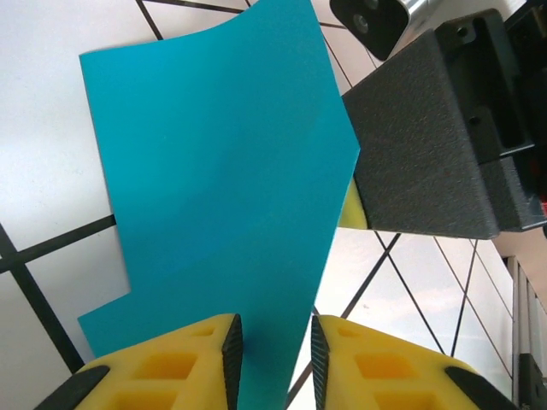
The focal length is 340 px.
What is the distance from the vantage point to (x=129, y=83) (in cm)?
14.3

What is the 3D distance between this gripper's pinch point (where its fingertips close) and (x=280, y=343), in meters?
0.007

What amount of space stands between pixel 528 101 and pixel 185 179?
118 millimetres

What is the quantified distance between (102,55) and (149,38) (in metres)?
0.033

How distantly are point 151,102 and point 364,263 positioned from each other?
0.161m

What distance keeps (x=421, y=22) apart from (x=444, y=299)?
0.778ft

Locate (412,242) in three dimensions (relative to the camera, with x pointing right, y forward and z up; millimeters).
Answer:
(121, 290, -30)

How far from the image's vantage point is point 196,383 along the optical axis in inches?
2.37

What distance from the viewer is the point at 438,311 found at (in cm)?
27.5

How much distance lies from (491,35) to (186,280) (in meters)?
0.122

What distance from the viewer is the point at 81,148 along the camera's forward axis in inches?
4.81

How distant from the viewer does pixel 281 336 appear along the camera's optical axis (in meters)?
0.099

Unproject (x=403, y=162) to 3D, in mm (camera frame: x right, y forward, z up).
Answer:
(36, 93, 12)

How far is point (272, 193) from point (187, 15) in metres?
0.140

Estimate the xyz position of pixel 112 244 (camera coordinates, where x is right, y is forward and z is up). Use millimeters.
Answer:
(-56, 117, -13)

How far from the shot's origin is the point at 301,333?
96mm

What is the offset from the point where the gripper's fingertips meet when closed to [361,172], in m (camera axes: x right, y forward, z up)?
(0.025, 0.004, 0.044)

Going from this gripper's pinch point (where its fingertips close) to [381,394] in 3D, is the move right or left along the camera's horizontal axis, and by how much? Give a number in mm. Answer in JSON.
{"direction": "right", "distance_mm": 17}

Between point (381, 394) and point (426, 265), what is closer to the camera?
point (381, 394)

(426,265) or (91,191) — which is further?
(426,265)

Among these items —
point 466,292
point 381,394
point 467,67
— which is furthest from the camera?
point 466,292

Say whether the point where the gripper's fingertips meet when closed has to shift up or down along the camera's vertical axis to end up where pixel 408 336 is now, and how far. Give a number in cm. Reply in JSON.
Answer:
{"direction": "down", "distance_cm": 5.4}

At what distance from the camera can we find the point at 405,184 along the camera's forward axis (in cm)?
9.4

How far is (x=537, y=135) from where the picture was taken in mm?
92

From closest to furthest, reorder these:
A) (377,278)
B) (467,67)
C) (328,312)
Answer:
1. (467,67)
2. (328,312)
3. (377,278)

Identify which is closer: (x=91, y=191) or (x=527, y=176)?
(x=527, y=176)

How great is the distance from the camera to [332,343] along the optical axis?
2.88 inches
